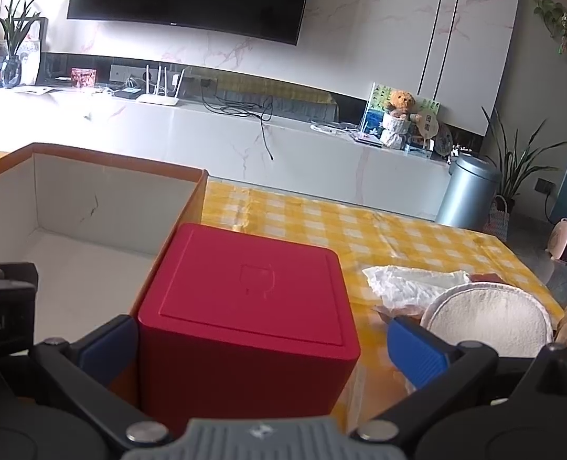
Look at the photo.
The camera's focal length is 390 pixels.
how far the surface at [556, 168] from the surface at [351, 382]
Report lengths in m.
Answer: 2.560 m or so.
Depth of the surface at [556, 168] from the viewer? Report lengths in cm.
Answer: Its depth is about 211.7 cm.
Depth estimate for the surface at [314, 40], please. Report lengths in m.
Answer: The depth is 1.782 m.
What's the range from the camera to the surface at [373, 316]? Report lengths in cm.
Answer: Close to 42.3 cm.
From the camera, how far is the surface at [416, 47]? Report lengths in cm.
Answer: The depth is 179.6 cm.
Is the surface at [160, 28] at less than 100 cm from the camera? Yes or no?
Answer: No.
